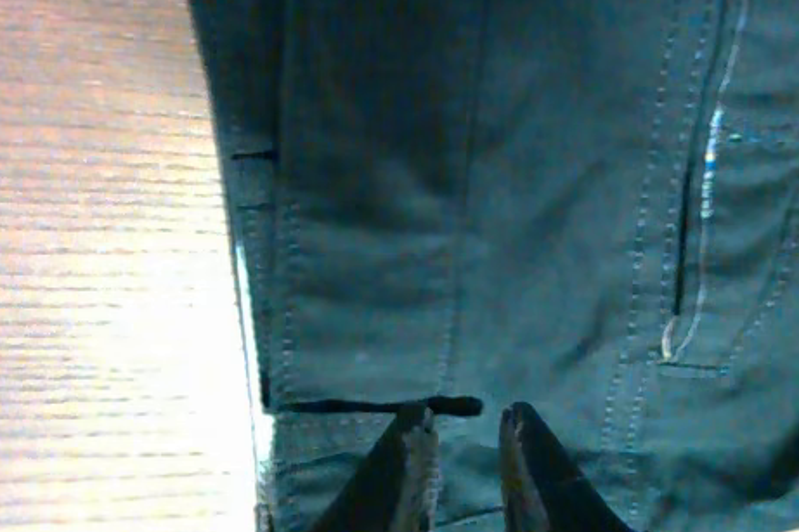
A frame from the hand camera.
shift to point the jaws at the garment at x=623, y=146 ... 4.2 centimeters right and 2.7 centimeters up
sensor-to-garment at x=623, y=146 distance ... 15.1 centimeters
